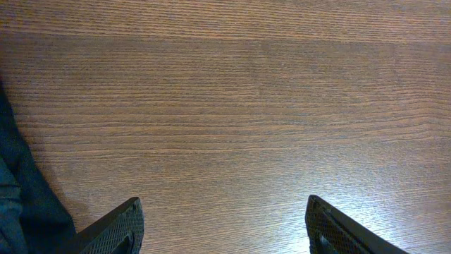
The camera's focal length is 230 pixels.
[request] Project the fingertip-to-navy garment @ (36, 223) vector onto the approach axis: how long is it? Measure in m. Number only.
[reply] 0.054
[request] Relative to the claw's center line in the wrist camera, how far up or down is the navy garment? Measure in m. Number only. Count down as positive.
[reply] +0.072
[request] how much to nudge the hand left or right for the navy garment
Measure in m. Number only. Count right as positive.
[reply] -0.146
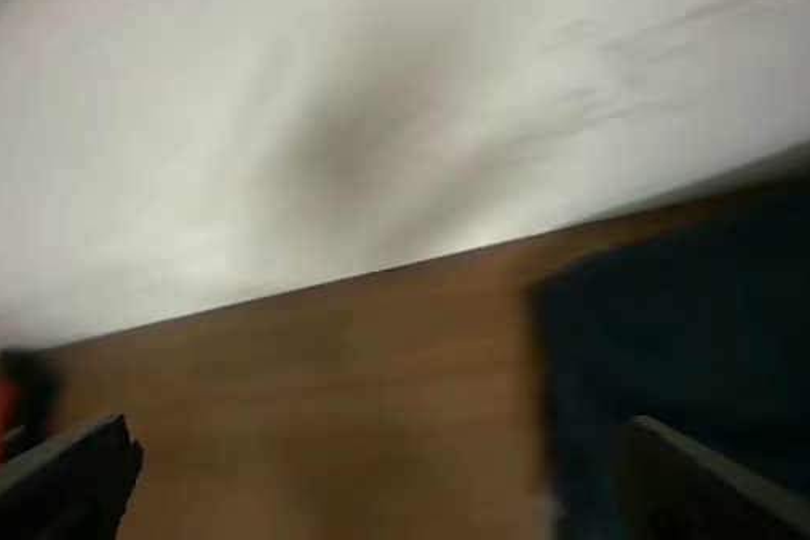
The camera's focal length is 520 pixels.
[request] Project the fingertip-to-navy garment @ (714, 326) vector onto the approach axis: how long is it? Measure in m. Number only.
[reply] 0.177
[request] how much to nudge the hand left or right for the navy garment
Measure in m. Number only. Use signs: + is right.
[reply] +0.192
